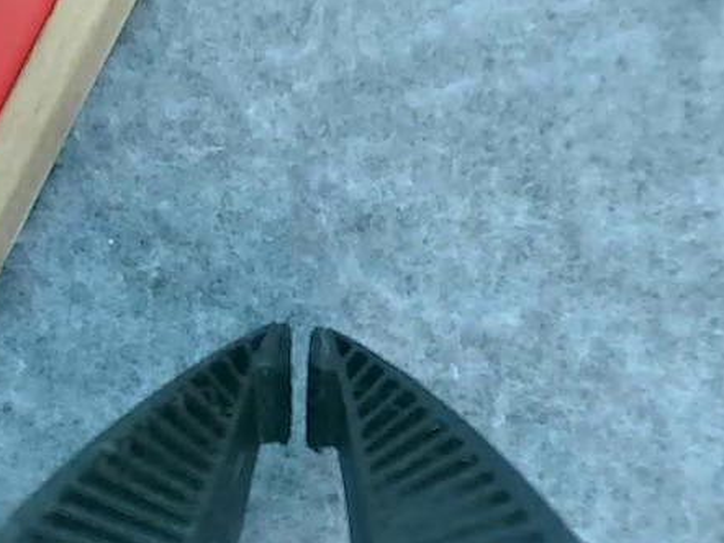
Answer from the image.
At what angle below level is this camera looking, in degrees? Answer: around 87 deg
